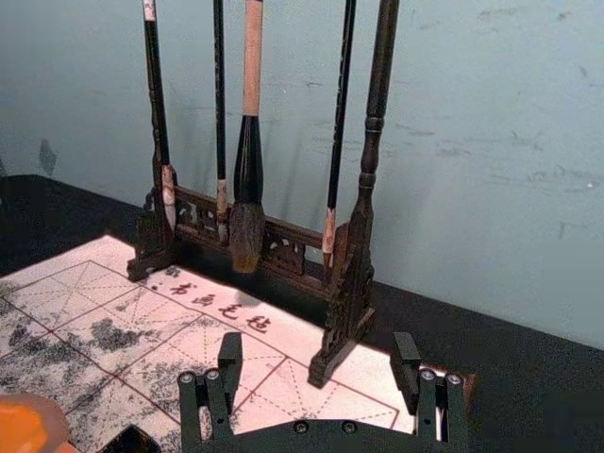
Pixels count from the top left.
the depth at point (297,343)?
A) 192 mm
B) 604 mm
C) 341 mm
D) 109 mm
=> C)
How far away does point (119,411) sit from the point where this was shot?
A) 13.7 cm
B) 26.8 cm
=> B)
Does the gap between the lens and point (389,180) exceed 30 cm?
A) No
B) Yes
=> B)
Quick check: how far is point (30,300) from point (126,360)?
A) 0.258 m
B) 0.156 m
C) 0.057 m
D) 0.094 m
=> B)
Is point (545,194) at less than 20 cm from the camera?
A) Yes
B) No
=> B)
